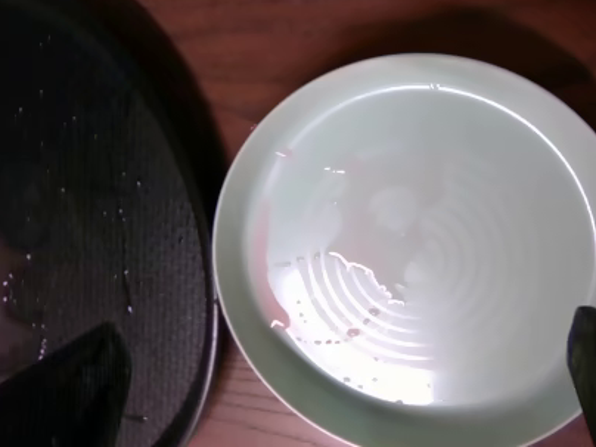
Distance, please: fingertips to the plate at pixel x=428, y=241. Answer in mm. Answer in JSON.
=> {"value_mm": 140}
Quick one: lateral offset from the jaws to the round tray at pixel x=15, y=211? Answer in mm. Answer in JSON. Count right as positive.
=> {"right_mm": -198}
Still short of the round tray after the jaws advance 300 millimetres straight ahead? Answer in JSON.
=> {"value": false}
